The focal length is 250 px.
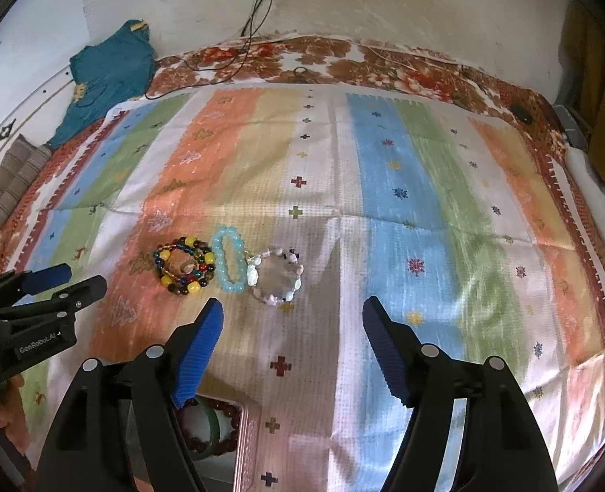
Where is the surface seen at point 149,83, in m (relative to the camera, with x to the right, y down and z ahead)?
(-0.514, -0.547, 0.575)

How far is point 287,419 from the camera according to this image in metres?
0.176

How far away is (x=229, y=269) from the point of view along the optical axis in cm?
26.0

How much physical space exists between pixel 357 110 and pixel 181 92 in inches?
18.54

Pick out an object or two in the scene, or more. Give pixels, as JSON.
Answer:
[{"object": "metal tin", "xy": [245, 453]}, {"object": "dark red bead bracelet", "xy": [229, 415]}, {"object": "multicolour bead bracelet", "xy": [194, 287]}]

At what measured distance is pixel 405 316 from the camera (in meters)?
0.230

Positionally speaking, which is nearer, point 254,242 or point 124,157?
point 254,242

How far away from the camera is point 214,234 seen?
0.285 metres

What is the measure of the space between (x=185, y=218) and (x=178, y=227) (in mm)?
16

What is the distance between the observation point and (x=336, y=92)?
49.5cm

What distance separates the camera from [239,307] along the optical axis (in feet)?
0.782

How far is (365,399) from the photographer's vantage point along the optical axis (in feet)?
0.604

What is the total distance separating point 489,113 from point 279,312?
2.581ft

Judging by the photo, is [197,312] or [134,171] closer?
[197,312]

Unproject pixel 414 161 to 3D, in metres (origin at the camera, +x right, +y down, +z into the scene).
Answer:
(0.185, -0.137, 0.359)

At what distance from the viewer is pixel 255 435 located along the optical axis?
16.0cm

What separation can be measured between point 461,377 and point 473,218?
1.042ft

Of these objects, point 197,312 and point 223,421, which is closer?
point 223,421
